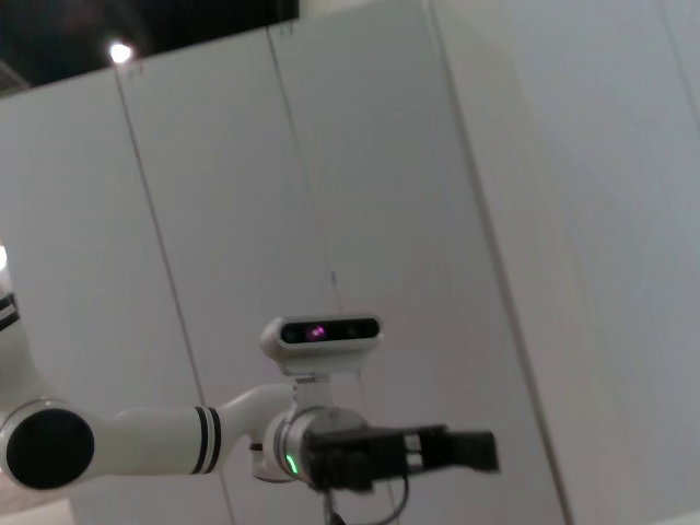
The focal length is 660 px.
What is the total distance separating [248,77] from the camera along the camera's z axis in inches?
60.06

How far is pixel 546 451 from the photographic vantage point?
1504 millimetres

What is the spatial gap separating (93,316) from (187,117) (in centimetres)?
51.1

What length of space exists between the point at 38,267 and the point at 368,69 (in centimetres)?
88.9

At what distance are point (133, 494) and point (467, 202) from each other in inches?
39.94

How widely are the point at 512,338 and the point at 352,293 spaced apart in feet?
1.240

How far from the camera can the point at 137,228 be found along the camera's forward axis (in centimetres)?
155.2

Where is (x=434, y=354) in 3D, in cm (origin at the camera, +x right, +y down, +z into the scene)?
(17.7, 20.7, 151.8)

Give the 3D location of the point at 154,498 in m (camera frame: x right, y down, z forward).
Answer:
(-0.464, 0.534, 1.529)

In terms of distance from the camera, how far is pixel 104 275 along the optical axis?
1.552 meters

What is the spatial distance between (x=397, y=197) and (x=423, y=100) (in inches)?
8.89

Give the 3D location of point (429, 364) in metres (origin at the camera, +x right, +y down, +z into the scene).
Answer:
(0.165, 0.229, 1.518)

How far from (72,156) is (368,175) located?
690mm

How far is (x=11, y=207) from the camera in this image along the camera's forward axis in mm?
1562

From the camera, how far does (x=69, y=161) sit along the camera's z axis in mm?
1557

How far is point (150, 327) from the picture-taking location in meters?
1.546

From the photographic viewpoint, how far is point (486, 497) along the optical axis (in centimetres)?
150.5

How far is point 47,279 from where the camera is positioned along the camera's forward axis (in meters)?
1.555
